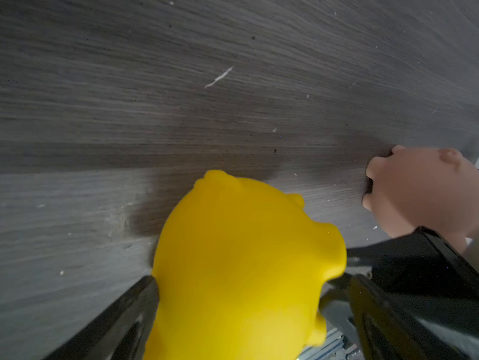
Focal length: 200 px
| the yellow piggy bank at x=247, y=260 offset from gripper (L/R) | 0.1 centimeters left |
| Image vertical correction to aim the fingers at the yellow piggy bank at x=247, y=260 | up |
